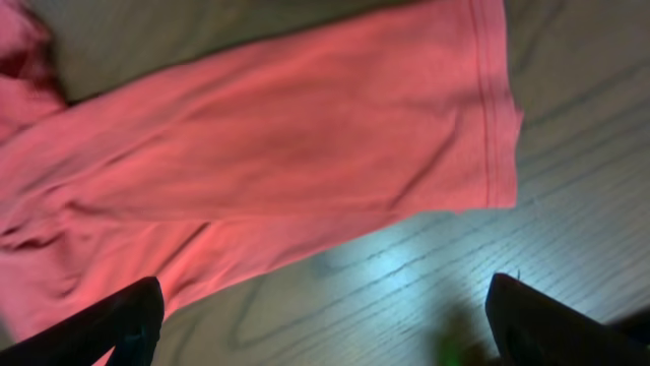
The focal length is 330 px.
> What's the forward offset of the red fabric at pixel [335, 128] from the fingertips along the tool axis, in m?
0.187m
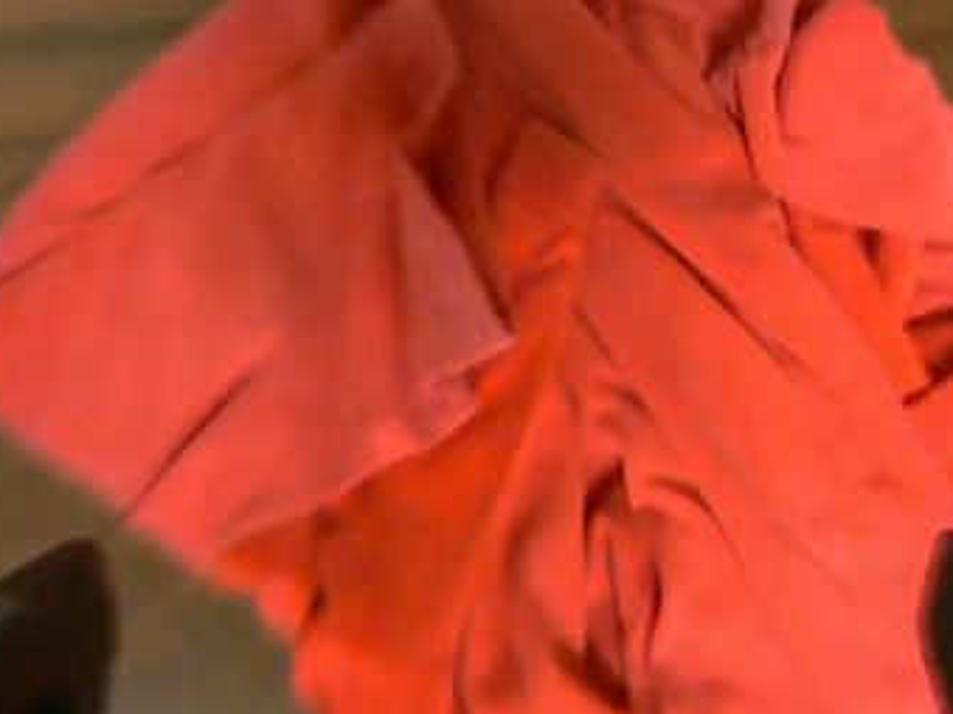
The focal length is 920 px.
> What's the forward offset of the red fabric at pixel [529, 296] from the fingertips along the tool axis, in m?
0.137m
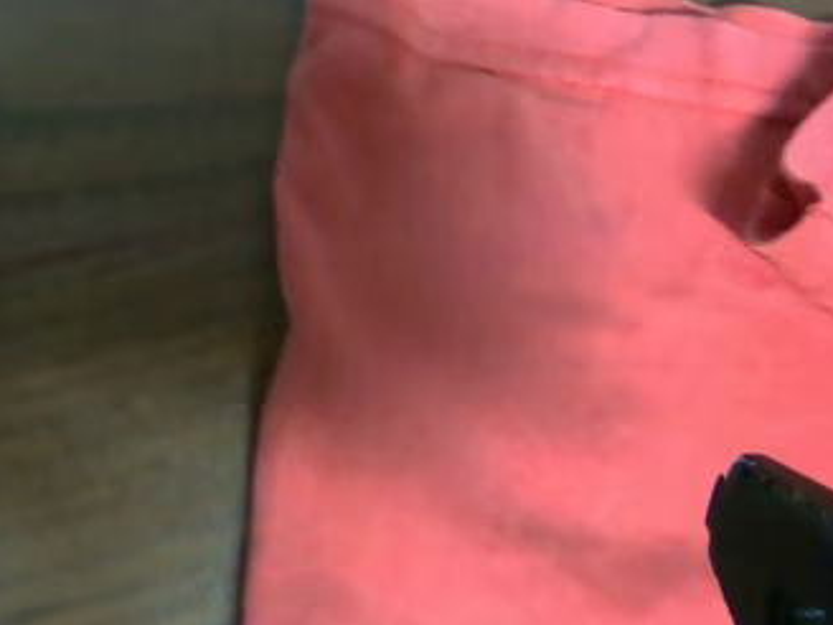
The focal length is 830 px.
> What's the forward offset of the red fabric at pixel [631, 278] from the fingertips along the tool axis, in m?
0.076m
